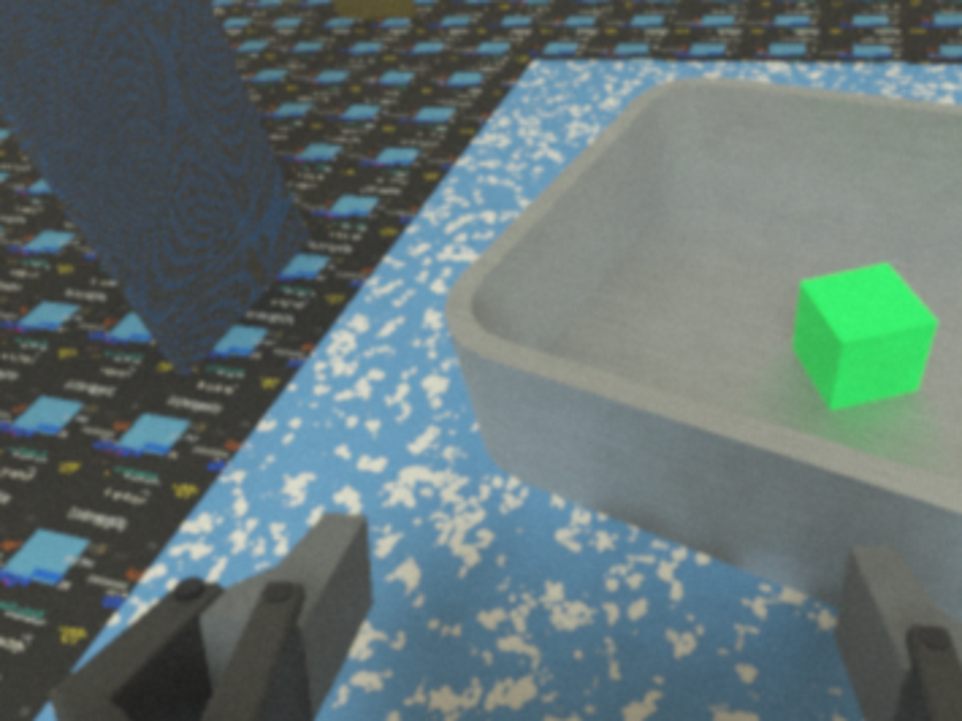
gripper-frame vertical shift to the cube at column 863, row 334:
2.1 cm up
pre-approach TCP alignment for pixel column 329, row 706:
7.2 cm to the left; 5.9 cm down
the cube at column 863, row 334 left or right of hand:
right
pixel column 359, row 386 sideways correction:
9.7 cm to the left
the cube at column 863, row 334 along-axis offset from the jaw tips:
9.0 cm
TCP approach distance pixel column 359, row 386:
12.5 cm
